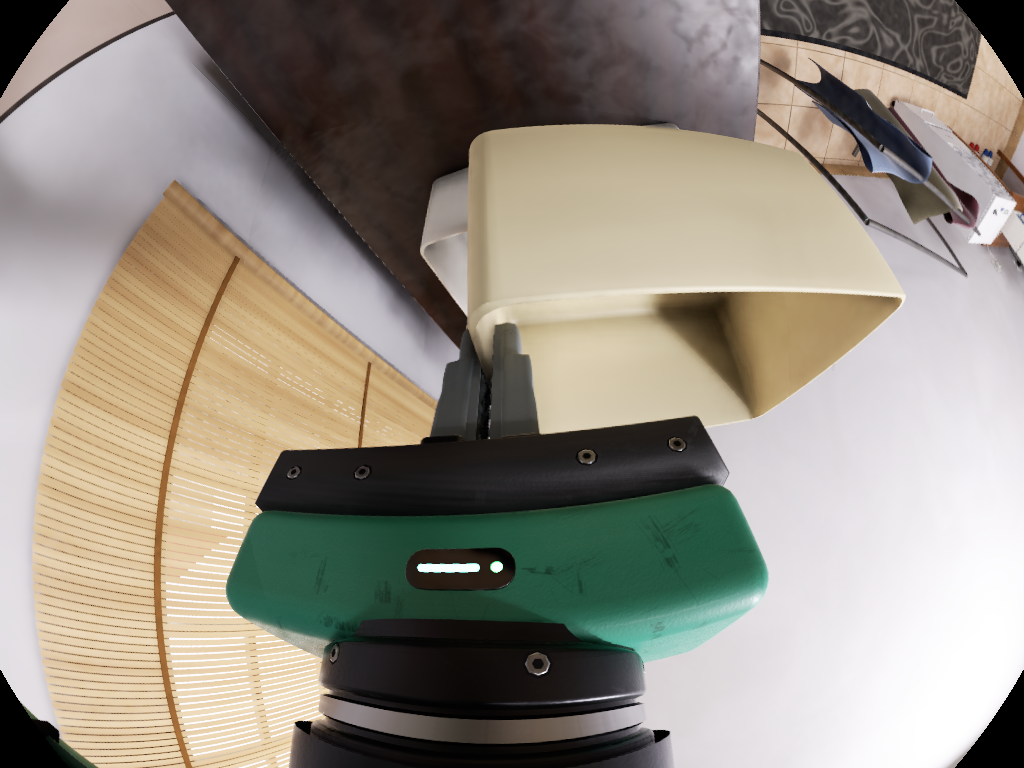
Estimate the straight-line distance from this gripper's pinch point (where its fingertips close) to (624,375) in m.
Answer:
0.135

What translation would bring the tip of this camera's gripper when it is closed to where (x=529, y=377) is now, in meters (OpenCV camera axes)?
(0.015, 0.017, -0.043)

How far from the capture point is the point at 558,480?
68mm

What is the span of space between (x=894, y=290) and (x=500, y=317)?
217 millimetres

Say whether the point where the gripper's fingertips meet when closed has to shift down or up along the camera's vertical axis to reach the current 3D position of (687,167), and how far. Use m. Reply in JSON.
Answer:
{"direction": "up", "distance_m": 0.070}

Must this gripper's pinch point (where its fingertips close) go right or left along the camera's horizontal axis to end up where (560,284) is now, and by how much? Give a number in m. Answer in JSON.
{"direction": "right", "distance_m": 0.022}

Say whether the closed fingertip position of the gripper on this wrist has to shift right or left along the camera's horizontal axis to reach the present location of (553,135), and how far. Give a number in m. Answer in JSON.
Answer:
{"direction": "right", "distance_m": 0.027}

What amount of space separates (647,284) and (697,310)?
229 millimetres

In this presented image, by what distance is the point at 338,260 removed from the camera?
0.628 meters

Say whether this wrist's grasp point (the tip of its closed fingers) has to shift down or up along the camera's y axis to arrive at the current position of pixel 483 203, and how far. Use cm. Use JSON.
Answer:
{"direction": "up", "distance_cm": 4.3}

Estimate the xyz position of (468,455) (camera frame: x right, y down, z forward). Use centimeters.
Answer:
(-1.0, 1.6, 7.6)

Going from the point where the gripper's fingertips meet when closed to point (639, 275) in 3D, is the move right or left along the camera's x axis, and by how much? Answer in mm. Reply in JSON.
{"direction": "right", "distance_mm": 44}

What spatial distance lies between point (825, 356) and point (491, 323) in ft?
0.645

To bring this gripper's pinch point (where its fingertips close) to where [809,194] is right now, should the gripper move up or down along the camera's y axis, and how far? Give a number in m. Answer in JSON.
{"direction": "up", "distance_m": 0.071}

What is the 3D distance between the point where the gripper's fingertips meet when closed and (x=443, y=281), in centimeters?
17.5

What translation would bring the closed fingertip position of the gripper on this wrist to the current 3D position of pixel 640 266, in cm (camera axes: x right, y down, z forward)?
(4.5, -1.4, -7.1)

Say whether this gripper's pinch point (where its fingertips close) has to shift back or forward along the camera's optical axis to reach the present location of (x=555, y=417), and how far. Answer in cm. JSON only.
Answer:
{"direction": "forward", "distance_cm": 8.7}

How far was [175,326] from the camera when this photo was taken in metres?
0.268

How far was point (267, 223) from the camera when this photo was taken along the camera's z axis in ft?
1.455

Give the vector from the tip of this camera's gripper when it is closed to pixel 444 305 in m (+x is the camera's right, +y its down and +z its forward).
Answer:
(-0.092, -0.098, 0.349)
